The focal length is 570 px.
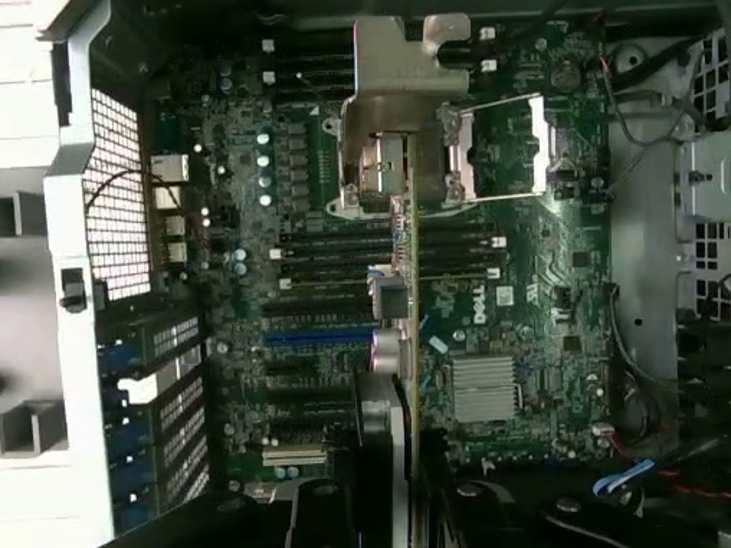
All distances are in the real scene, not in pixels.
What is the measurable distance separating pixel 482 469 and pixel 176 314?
23.5 cm

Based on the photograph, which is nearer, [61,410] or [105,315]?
[105,315]

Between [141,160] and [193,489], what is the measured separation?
209mm

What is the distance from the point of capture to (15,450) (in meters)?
0.375

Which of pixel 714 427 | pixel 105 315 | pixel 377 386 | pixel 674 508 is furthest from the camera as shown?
pixel 674 508

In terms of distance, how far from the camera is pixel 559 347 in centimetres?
39.7

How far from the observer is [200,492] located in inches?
14.41

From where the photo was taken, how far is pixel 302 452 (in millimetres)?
387

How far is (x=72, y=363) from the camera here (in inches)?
9.55

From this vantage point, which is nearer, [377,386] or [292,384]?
[377,386]

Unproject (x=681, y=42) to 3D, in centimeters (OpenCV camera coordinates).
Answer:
(22.0, -16.1, 39.7)

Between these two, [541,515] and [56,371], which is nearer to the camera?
[541,515]

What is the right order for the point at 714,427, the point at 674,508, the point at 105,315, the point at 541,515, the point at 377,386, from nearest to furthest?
the point at 541,515, the point at 377,386, the point at 105,315, the point at 714,427, the point at 674,508

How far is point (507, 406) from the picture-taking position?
1.293 ft

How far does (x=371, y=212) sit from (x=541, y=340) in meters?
0.148

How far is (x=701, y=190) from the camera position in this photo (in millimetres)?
312

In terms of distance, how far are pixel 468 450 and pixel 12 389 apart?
1.101 ft

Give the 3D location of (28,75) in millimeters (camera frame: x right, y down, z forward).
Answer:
(-243, -143, 401)

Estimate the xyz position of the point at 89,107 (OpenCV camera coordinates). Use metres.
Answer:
(-0.124, -0.075, 0.252)

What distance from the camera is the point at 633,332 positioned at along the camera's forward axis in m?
0.412

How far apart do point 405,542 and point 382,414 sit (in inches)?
1.19

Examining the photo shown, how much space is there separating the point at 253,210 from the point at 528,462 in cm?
26.1

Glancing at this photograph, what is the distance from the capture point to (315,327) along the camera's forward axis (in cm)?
39.2
